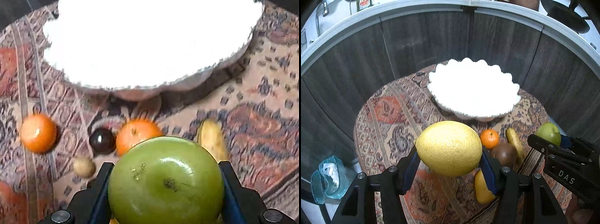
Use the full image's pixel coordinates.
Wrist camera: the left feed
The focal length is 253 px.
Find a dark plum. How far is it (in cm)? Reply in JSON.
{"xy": [103, 140], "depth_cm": 25.1}
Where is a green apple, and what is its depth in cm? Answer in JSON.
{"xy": [166, 190], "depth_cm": 8.4}
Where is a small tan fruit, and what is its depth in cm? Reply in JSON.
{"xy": [84, 167], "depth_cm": 23.9}
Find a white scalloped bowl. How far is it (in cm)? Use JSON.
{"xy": [154, 33], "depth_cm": 35.5}
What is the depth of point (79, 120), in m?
0.292
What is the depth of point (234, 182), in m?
0.094
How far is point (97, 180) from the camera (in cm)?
9.8
